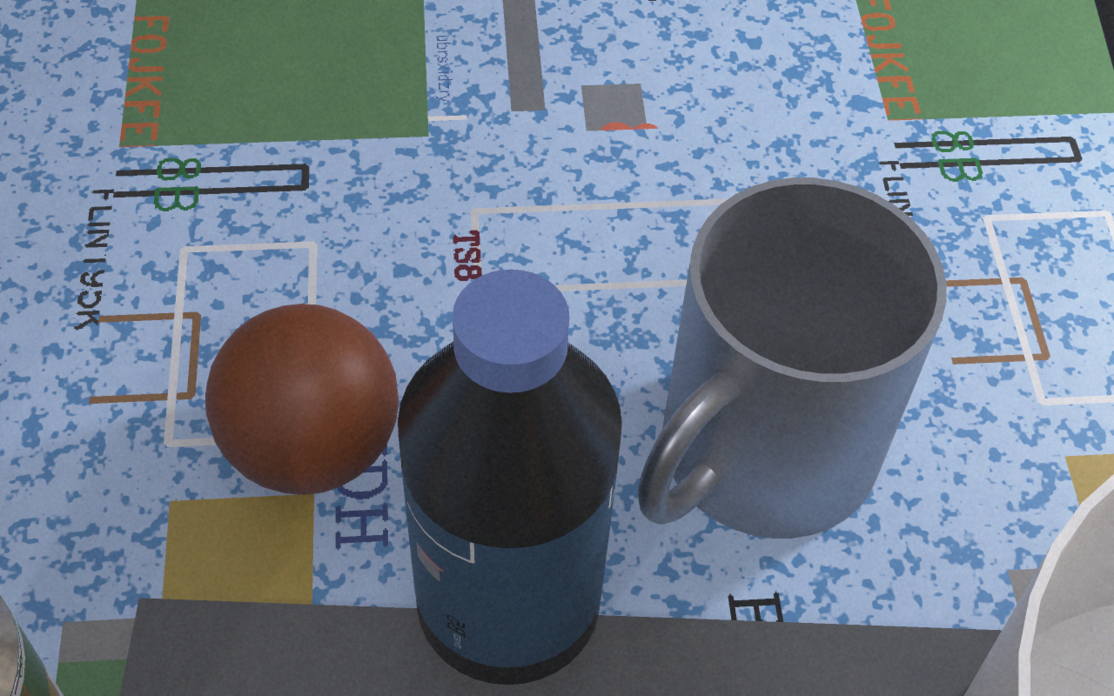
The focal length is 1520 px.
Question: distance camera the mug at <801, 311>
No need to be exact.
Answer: about 0.56 m

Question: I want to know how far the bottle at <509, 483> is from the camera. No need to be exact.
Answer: about 0.41 m

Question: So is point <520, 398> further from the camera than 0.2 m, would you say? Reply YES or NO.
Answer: YES

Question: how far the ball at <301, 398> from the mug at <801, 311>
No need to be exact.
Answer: about 0.19 m

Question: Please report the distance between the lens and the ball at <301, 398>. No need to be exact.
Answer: about 0.50 m

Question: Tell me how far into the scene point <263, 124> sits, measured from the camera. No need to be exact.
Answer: about 0.65 m

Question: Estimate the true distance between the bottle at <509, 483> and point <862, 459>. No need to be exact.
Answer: about 0.15 m

